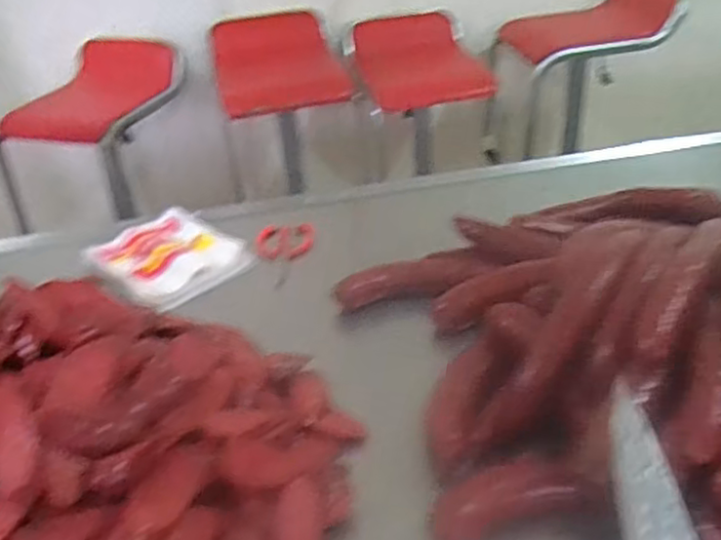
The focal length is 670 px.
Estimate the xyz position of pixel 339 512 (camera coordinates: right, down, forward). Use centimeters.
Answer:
(-1.8, 20.2, 56.0)

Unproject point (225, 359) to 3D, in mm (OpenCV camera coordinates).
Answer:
(-131, 87, 653)

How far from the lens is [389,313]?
2.670ft

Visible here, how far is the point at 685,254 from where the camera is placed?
2.014ft

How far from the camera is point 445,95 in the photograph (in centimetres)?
195.8

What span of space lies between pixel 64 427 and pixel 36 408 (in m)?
0.027

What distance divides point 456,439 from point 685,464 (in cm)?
19.0

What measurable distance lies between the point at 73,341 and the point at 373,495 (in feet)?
0.979

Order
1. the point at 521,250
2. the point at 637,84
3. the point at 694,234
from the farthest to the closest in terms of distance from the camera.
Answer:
1. the point at 637,84
2. the point at 521,250
3. the point at 694,234

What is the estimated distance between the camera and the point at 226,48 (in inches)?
74.39

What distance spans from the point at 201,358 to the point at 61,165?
5.009ft

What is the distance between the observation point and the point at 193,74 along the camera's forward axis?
6.729ft

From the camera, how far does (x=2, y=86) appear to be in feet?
5.893

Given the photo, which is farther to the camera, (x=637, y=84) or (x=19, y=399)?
(x=637, y=84)

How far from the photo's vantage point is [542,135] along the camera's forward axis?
2017mm

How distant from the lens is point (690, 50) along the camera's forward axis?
7.635 feet

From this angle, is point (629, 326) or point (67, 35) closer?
point (629, 326)

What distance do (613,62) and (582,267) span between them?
1.504m

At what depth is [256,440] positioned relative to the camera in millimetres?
568

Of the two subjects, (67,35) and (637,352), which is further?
(67,35)

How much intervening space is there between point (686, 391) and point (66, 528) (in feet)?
1.498

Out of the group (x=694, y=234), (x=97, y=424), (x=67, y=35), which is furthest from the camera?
(x=67, y=35)

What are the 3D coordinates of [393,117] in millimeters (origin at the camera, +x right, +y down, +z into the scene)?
(96, -443, 1947)
